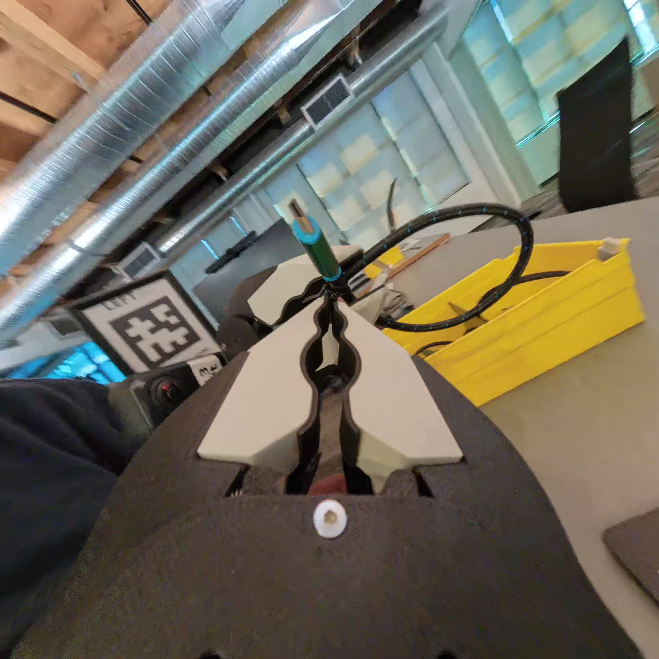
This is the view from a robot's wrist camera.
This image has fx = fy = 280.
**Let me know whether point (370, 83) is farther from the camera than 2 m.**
yes

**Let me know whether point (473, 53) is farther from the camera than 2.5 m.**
yes

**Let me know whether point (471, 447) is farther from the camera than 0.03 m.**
yes

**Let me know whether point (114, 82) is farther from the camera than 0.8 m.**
yes

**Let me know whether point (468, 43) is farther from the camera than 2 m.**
yes

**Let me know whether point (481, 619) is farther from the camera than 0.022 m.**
yes

